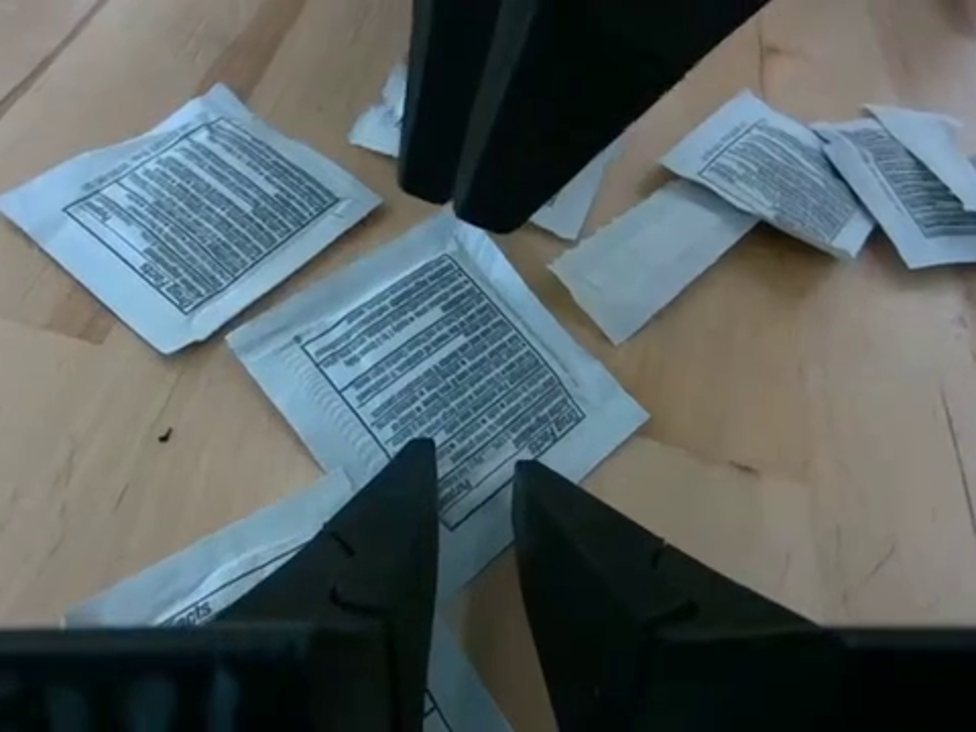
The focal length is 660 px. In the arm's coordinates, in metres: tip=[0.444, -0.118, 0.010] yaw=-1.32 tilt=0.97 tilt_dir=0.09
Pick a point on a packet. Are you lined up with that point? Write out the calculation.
Packet: pixel (438, 367)
Spot straight below the gripper: (473, 486)
Offset right in the image ≈ -0.007 m
Offset up in the image ≈ 0.022 m
Image right, in the arm's axes = (cos(yaw), sin(yaw)) = (cos(-1.32), sin(-1.32)) = (0.248, -0.969)
Image up, in the arm's axes = (-sin(yaw), cos(yaw)) = (0.969, 0.248)
Move = offset right × image right + offset up × image up = -0.007 × (0.248, -0.969) + 0.022 × (0.969, 0.248) = (0.020, 0.012) m
Target = tip + move = (0.444, -0.118) + (0.020, 0.012) = (0.464, -0.106) m
Distance to move = √(0.020² + 0.012²) = 0.023 m
Lined up (within 0.02 m)? 0.023 ≥ 0.02, so no
